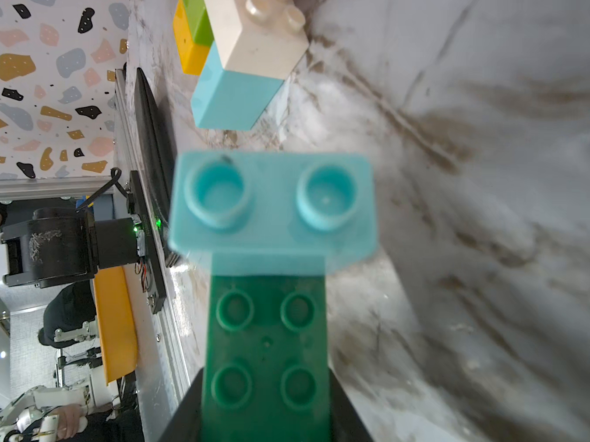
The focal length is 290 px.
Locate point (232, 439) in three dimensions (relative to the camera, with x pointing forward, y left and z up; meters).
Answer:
(0.069, 0.015, -0.048)

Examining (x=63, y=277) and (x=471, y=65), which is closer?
(x=471, y=65)

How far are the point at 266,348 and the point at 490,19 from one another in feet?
0.30

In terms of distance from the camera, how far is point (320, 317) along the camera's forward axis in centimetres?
7.8

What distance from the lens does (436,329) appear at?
0.09 m

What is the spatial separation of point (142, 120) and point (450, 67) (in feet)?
0.90

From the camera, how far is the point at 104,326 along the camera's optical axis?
22.78 inches

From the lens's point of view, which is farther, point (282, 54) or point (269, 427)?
point (282, 54)

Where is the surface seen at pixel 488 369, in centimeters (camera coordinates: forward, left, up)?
(8.2, -4.9, -3.6)

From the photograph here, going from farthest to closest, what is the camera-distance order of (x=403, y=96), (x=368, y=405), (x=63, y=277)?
(x=63, y=277), (x=368, y=405), (x=403, y=96)

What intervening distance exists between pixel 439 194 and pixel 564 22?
1.58 inches

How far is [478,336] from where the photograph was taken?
8.3 cm

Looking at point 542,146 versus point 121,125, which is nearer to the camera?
point 542,146

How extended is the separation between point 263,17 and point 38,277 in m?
0.37

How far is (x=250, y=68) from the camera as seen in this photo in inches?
4.68

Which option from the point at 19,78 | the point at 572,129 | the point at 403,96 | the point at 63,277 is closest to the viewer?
the point at 572,129

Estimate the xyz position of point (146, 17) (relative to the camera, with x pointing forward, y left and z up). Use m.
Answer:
(0.311, 0.168, 0.213)

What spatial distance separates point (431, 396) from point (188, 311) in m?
0.25

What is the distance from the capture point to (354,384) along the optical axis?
0.395ft

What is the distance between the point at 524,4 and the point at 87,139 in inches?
28.55

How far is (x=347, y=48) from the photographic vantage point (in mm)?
105

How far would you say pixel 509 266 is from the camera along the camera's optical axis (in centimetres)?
7.6

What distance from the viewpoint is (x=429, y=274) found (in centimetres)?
9.2
